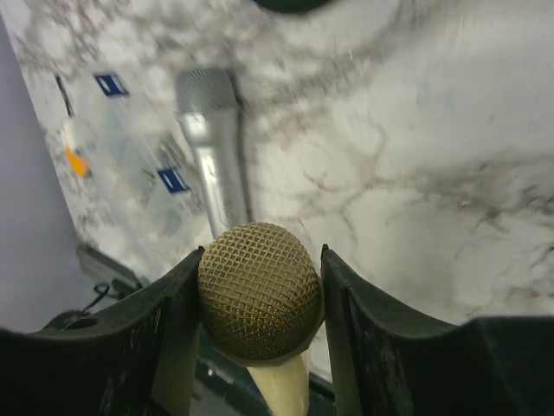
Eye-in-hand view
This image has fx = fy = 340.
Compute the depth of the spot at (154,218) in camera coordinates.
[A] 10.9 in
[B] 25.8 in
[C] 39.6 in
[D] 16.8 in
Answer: D
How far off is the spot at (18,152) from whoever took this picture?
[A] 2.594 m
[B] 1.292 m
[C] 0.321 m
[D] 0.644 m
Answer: D
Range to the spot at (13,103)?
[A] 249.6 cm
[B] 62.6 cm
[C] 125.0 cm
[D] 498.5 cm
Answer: B
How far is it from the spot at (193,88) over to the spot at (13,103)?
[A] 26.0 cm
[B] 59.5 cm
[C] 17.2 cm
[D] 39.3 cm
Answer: B
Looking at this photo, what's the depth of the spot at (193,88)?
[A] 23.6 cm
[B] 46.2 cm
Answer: A
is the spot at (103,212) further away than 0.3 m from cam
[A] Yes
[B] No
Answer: A
